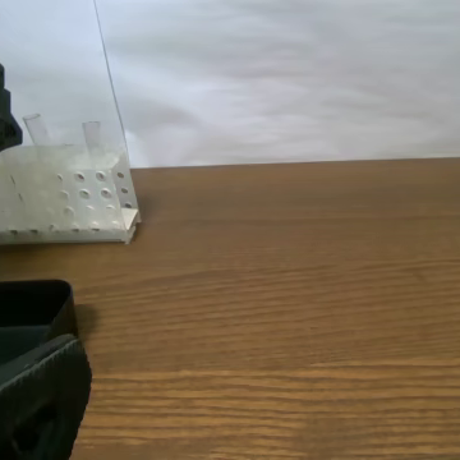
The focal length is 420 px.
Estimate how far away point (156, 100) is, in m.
0.573
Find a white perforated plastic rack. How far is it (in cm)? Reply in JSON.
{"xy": [41, 193], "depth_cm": 42.9}
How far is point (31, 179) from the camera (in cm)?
42.0
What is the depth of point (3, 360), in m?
0.315
